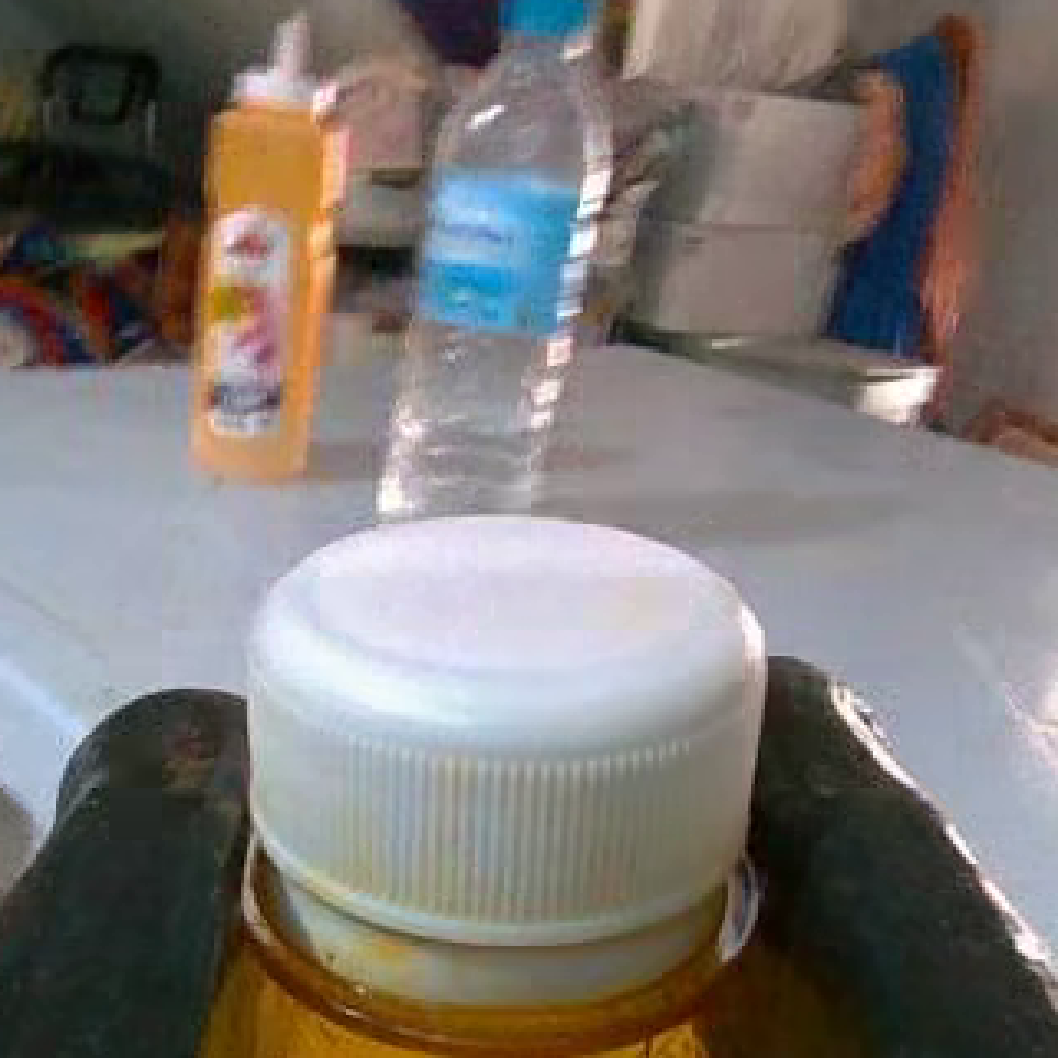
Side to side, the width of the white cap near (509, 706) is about 2.5 centimetres.
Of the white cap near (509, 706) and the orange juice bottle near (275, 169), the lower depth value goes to the white cap.
